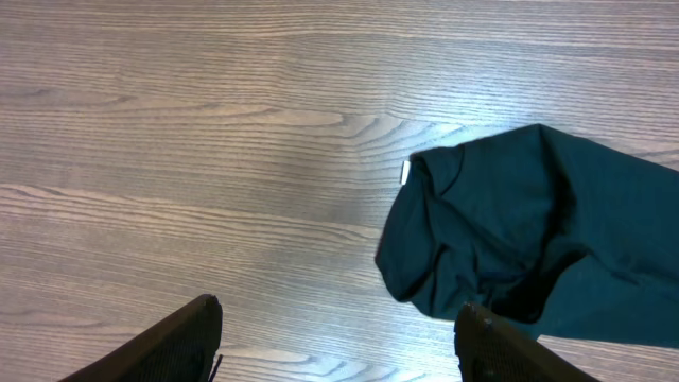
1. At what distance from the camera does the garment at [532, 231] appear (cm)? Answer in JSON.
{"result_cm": 35.8}
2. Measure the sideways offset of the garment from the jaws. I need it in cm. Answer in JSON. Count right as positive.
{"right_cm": 20.0}
